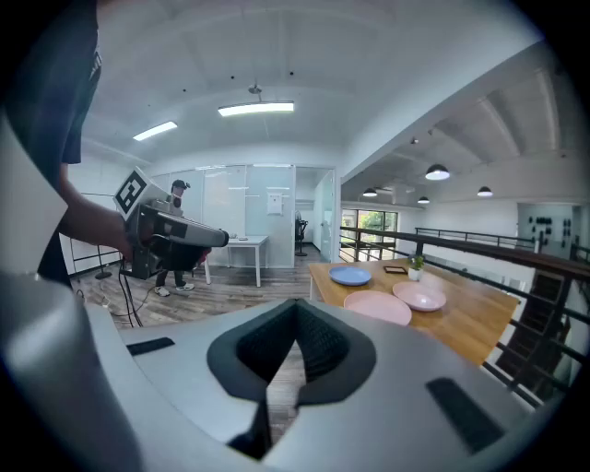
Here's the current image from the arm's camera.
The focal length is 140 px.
> Let me know the depth of the point at (x=419, y=286). Use m.
Its depth is about 0.54 metres.
> Is distance camera to the point at (x=393, y=135) smaller than 0.7 metres?
No.
> Find a blue plate. Give the pixel, then the depth in m.
(x=350, y=274), 0.82 metres
